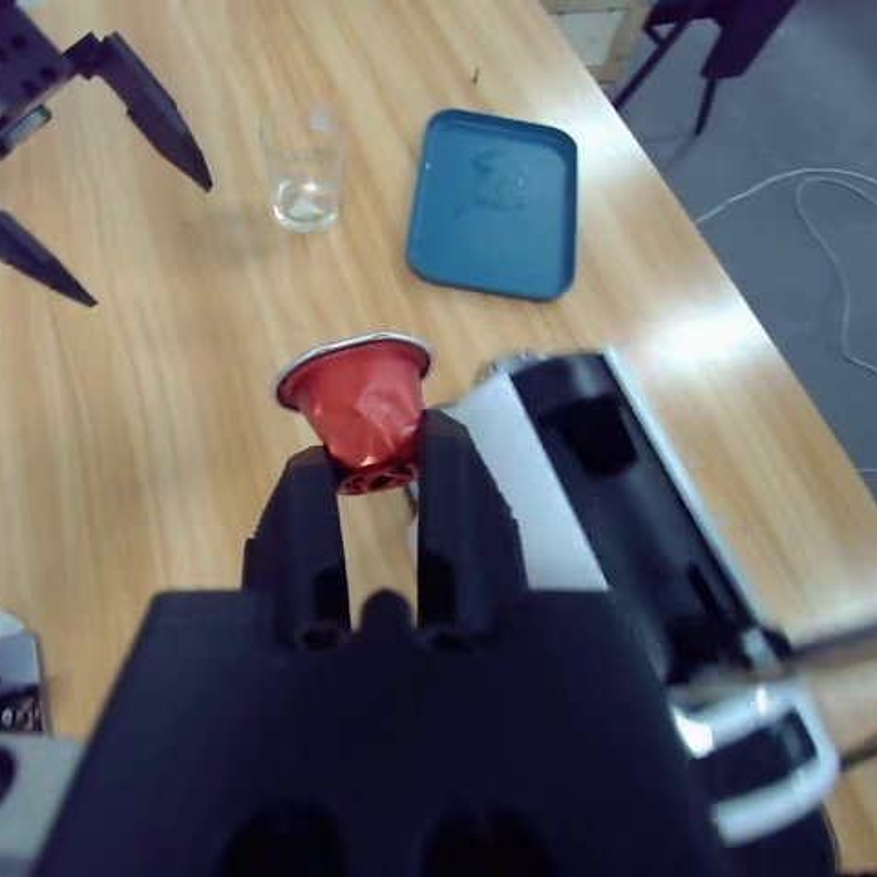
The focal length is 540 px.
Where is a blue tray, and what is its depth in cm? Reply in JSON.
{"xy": [496, 209], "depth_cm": 57.0}
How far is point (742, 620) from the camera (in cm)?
20.4
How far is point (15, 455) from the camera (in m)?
0.431
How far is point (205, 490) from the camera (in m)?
0.434
